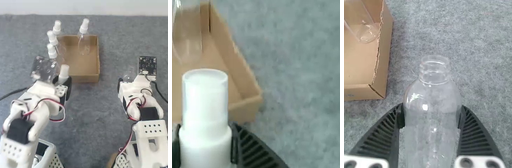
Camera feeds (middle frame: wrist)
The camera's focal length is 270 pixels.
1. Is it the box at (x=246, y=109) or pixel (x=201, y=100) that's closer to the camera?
Pixel (x=201, y=100)
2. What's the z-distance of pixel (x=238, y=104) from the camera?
Approximately 28.7cm
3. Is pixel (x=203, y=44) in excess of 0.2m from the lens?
Yes
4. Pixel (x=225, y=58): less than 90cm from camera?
Yes
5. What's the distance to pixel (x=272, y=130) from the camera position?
Approximately 32.9cm
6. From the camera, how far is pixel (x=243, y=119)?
Approximately 31.4cm
